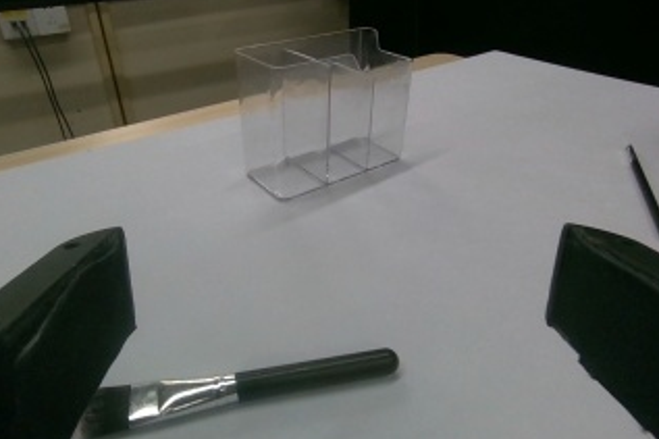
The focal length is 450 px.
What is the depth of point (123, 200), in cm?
34.3
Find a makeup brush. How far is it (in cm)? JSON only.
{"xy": [125, 406], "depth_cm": 19.2}
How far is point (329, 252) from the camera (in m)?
0.29
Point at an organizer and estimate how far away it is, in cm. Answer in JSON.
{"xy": [323, 84], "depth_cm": 30.7}
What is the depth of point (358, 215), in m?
0.32
